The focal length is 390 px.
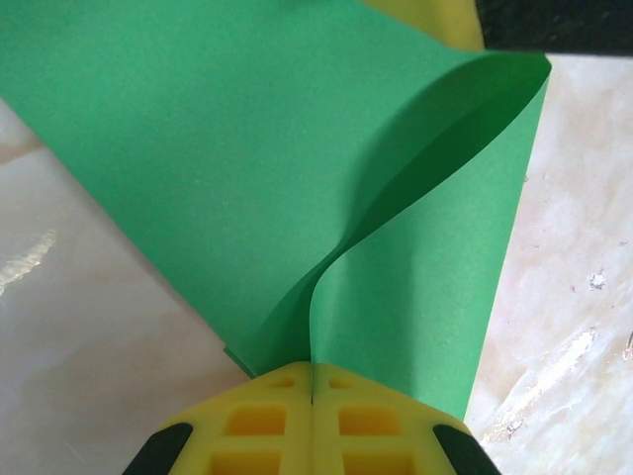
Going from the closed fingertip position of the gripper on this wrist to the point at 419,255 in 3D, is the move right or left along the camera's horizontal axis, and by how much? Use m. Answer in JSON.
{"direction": "right", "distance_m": 0.027}

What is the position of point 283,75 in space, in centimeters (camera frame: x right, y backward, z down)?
(-0.5, -7.6, -3.2)

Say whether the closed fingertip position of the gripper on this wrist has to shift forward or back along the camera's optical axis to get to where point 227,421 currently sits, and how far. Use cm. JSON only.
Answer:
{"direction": "back", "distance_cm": 2.6}

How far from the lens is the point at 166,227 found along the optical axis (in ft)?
0.245

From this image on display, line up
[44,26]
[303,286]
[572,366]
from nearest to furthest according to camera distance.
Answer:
[44,26]
[303,286]
[572,366]

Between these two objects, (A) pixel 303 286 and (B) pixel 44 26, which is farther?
(A) pixel 303 286

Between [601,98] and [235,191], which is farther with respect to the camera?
[601,98]

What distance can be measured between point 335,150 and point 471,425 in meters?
0.095

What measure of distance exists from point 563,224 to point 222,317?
10.3 cm

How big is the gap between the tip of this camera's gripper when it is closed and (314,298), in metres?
0.022

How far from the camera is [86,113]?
0.215ft

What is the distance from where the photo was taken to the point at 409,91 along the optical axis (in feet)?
0.290

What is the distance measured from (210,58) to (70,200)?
0.117 feet

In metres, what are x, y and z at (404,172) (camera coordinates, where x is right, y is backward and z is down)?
(0.022, -0.092, -0.016)

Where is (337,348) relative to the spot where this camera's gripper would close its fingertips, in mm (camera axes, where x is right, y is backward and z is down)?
(6, 0, -8)

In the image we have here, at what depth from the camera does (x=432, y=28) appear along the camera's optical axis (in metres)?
0.042

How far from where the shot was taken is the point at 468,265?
104mm

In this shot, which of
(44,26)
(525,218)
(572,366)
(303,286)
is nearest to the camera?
(44,26)

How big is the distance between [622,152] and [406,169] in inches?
3.13

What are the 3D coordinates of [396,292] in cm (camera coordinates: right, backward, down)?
(2.1, -9.7, 1.3)

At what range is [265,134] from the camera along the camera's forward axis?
0.078 meters

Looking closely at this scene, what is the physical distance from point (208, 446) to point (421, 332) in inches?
2.46

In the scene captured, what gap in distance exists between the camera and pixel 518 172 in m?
0.105

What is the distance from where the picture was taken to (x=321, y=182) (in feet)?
0.278

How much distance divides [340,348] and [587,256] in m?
0.089

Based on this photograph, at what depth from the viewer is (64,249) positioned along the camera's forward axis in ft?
0.227

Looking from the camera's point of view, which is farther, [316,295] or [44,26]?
[316,295]
